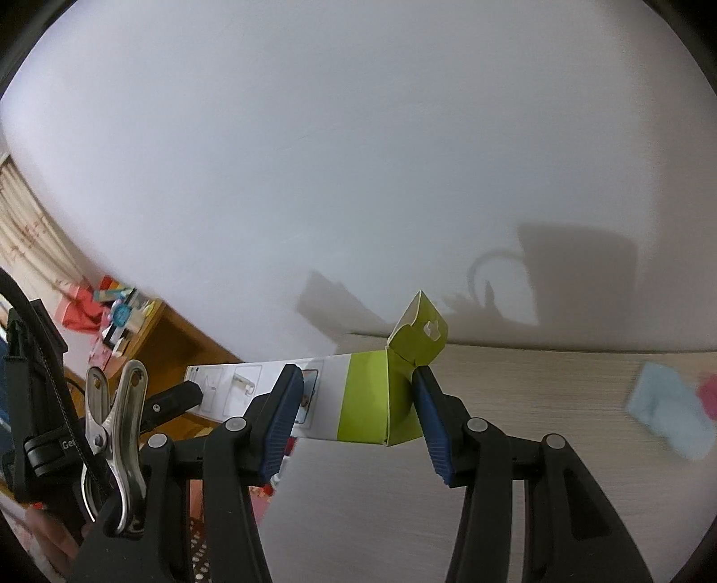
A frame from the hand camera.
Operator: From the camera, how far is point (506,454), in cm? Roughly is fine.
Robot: 6cm
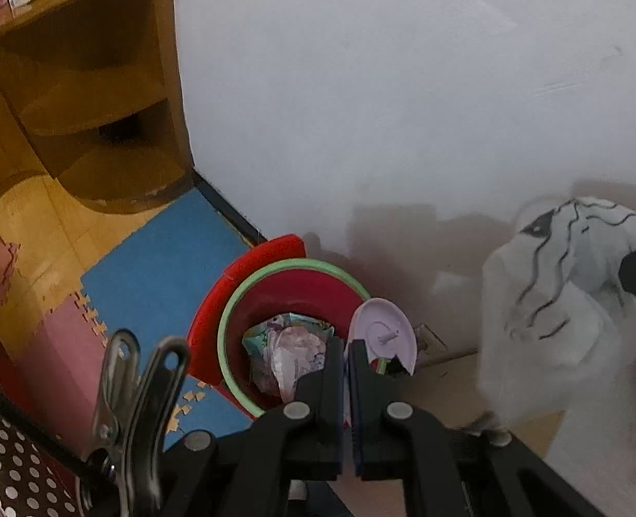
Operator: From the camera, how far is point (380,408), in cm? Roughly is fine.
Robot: 8cm
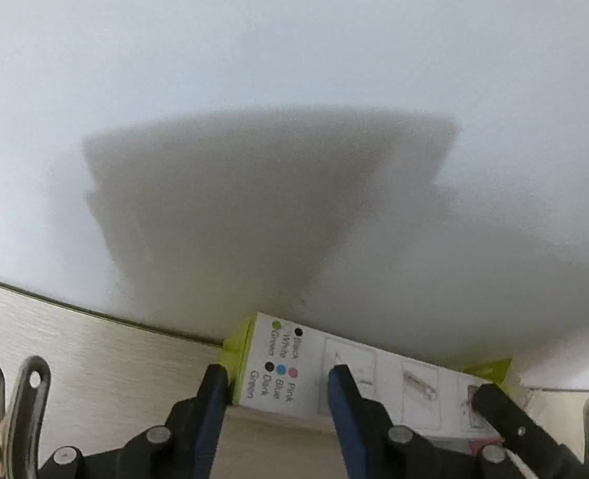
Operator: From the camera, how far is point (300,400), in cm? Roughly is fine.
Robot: 12cm
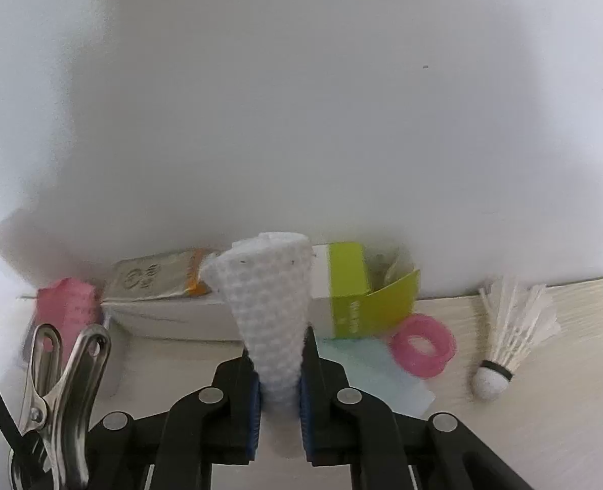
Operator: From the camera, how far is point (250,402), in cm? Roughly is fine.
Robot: 8cm
